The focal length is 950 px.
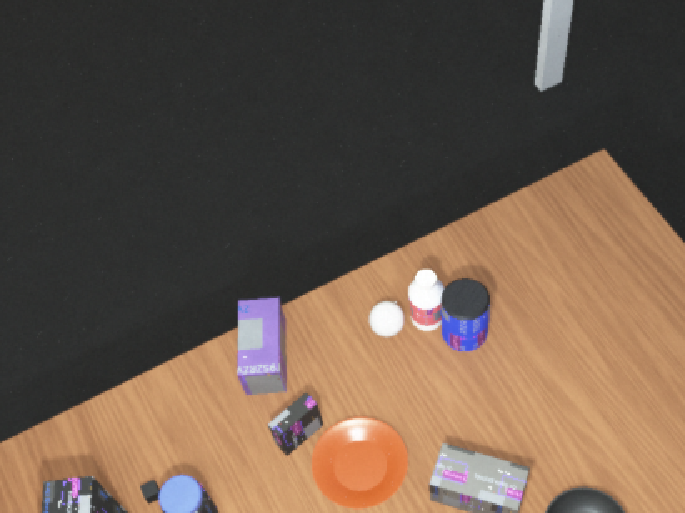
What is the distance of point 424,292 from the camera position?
1.45 metres

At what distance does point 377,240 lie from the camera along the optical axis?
253.8 centimetres

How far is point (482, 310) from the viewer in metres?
1.41

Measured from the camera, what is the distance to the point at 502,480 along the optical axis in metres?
1.30

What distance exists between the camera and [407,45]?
2907 millimetres

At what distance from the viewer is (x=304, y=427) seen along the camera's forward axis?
140.7 cm

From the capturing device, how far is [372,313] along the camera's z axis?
4.919ft

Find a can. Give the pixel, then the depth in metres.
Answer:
[465,313], 1.411 metres

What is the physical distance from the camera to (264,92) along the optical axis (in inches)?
112.68
